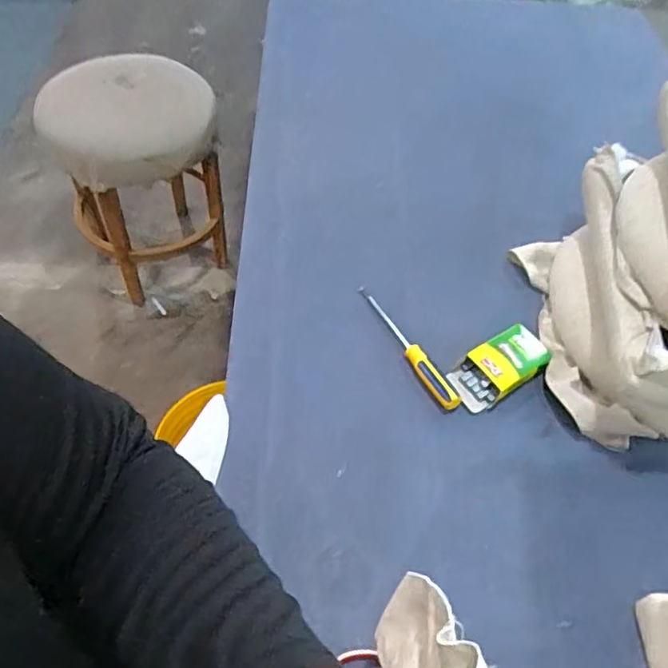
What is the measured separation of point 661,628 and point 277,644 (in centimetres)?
60.4

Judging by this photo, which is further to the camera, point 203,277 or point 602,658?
point 203,277

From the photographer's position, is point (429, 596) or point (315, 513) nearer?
point (429, 596)

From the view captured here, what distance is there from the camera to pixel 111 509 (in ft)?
1.03

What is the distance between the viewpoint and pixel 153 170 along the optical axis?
4.546ft

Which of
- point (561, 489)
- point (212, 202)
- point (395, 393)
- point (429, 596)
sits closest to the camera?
point (429, 596)

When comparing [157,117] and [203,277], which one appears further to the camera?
[203,277]

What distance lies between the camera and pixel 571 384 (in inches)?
34.51

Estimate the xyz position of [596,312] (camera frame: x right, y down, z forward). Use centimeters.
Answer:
(37.8, -3.0, 87.2)

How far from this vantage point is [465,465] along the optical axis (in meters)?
0.81

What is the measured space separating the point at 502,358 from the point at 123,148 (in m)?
1.07

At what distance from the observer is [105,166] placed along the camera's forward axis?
4.542 ft

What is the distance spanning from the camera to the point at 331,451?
2.753ft

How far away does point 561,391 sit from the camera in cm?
87.2

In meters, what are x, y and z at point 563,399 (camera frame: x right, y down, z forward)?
(0.328, 0.093, 0.866)

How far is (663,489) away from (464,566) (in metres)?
0.30

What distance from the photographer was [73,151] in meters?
1.42

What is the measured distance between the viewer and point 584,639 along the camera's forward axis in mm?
697

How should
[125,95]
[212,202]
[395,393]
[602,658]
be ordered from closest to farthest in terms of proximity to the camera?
[602,658], [395,393], [125,95], [212,202]

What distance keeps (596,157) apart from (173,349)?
1.33 meters

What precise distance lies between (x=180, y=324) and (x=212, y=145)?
1.785ft

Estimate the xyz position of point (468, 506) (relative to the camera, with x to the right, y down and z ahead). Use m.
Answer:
(0.173, 0.222, 0.776)

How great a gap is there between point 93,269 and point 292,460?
5.038 feet
